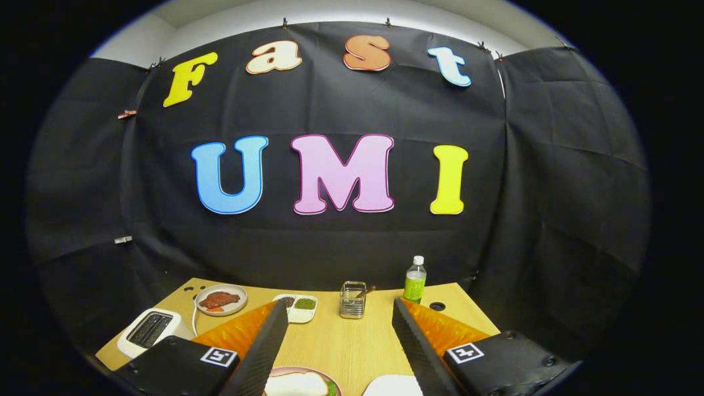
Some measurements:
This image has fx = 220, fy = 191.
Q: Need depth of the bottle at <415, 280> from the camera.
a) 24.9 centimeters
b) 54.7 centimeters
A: b)
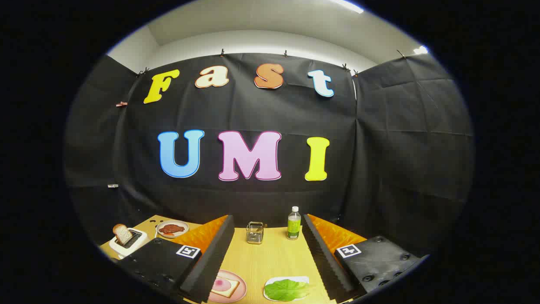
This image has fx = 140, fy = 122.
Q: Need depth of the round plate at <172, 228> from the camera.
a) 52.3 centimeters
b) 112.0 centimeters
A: a)
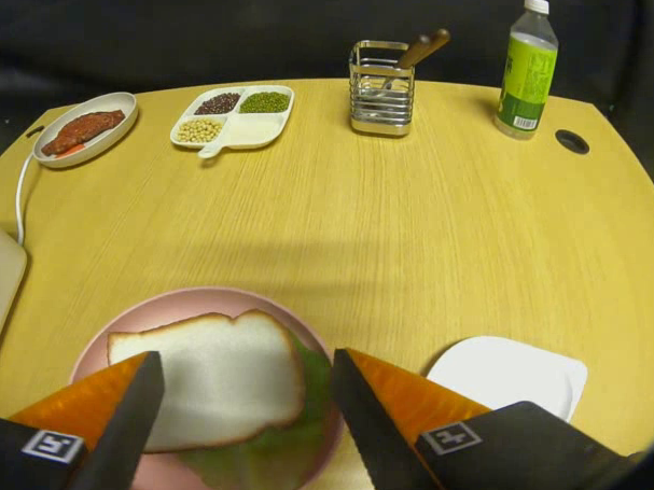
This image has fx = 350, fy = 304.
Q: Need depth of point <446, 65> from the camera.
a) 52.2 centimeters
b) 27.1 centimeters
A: a)
